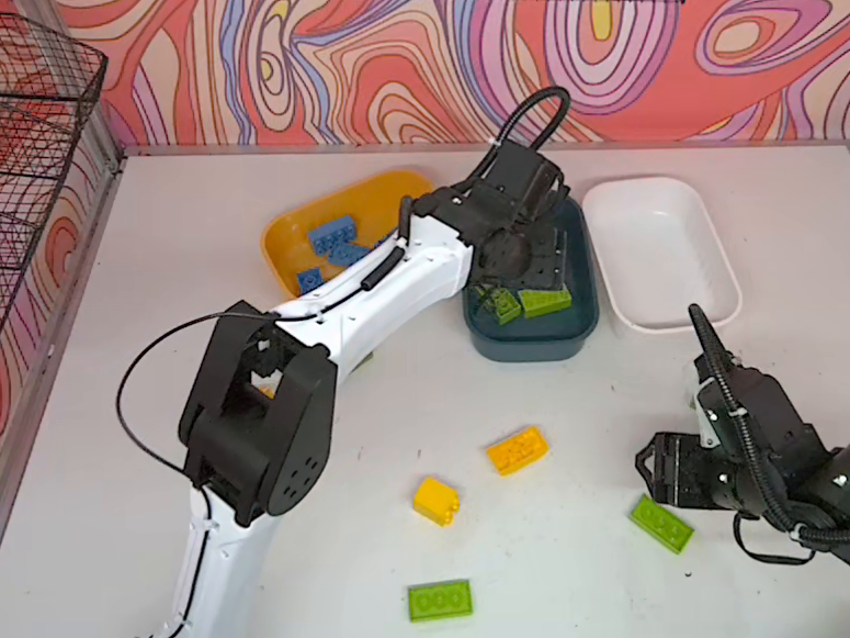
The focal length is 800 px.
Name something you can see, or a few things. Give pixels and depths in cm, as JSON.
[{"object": "orange yellow lego", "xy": [509, 456], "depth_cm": 91.6}]
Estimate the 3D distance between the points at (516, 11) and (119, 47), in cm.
56.2
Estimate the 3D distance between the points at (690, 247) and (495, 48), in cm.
39.6
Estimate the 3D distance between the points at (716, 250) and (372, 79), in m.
0.55
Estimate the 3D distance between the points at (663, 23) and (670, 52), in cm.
5.2
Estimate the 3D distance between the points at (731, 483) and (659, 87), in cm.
67.9
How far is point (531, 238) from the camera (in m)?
0.86
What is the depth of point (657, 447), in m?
0.76
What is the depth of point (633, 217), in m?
1.14
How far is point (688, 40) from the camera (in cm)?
115.6
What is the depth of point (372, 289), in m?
0.59
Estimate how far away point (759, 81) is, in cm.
120.8
